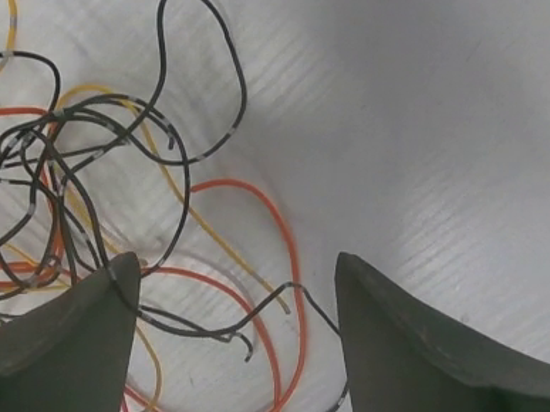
The distance from the camera to point (346,279) comes out to 143 mm.
The distance of point (259,353) from point (87,199) is about 80 mm.
From where the picture was taken, point (351,256) is about 177 mm away.
Point (259,353) sits 195 mm from the camera.
From the lens, point (249,384) is about 198 mm away.
A straight line from point (249,384) to point (387,364) would be 105 mm long.
Between point (387,364) and point (87,199), the one more in the foreground is point (387,364).
From the viewpoint of this photo, point (442,263) is 183 mm away.
